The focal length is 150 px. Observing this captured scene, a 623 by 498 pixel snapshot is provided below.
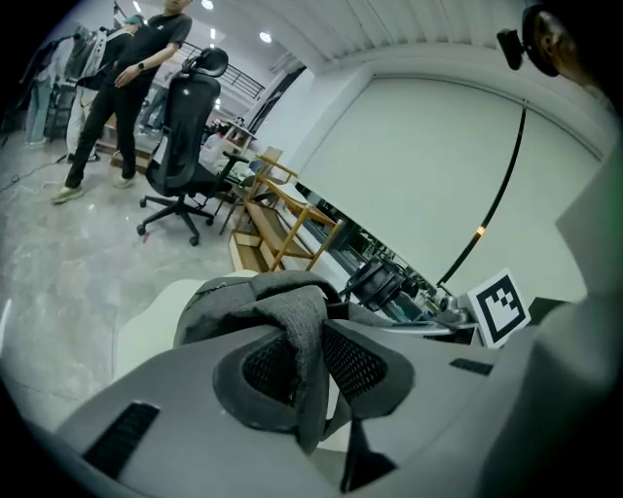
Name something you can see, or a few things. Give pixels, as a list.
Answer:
- grey strap (304, 331)

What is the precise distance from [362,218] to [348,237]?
28.0cm

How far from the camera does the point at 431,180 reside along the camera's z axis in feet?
2.46

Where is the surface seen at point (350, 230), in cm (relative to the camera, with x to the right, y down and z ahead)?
(32.2, -15.8, 124.5)

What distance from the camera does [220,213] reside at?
1.46 m

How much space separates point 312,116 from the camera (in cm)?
138.5

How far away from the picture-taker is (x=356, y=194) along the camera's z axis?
111.4cm

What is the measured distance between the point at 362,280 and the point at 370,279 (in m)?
0.05

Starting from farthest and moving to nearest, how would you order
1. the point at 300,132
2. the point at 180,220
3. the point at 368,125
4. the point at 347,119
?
the point at 300,132 > the point at 347,119 > the point at 368,125 > the point at 180,220

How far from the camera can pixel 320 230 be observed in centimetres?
172.7

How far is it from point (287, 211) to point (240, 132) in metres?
1.82

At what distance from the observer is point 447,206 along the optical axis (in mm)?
679

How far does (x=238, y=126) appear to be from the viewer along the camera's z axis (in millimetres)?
1719

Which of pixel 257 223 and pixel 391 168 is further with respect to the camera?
pixel 391 168

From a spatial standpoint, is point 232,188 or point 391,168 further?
point 232,188

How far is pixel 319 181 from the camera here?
1.41 metres

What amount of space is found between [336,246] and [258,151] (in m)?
2.29

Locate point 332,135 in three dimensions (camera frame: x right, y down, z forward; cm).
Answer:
(20.9, -126.6, 140.5)
